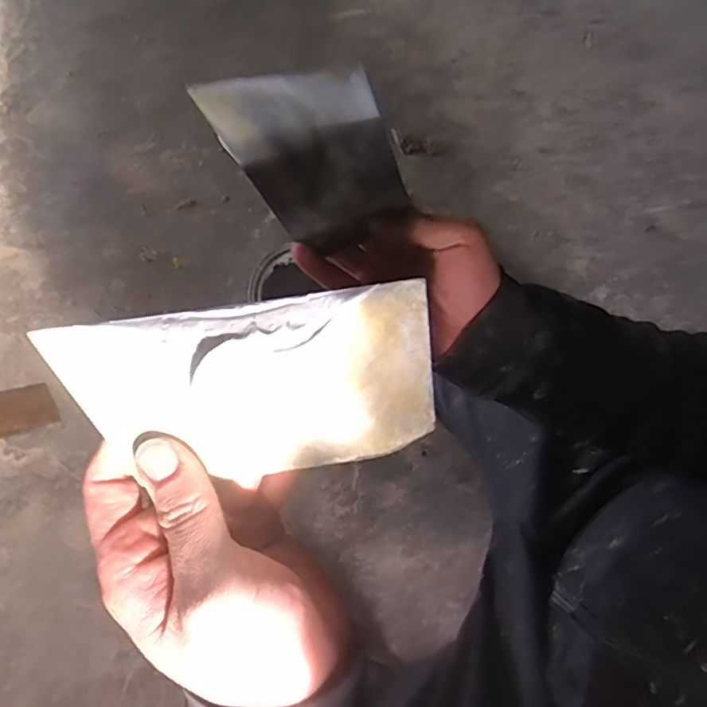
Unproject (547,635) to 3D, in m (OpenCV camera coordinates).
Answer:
(0.153, 0.223, 0.444)

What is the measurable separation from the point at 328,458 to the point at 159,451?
0.067 meters

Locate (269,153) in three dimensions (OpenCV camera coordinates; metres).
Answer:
(-0.042, -0.101, 0.283)

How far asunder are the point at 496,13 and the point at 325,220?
0.980 metres

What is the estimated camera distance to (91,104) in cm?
104.1

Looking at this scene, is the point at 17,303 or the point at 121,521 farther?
the point at 17,303

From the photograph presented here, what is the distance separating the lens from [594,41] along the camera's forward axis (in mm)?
1037

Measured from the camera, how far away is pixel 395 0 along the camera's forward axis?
1.158 meters

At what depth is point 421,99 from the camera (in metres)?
0.987

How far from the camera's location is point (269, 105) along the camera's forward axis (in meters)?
0.259

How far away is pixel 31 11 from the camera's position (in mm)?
1084

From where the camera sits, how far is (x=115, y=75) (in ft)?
3.447

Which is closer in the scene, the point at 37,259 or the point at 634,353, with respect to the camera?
the point at 634,353

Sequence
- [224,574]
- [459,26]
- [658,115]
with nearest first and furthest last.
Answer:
[224,574]
[658,115]
[459,26]

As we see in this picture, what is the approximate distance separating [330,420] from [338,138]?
147 mm

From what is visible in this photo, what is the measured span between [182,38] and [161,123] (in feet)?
0.711

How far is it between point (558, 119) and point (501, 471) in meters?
0.719

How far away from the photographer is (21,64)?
3.483ft

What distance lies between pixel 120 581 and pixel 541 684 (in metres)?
0.355

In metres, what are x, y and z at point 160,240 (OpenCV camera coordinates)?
(-0.331, -0.193, 0.965)

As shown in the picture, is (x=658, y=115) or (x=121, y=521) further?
(x=658, y=115)

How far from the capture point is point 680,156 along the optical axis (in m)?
1.003

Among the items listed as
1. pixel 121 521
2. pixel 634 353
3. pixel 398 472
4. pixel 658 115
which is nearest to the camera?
pixel 121 521
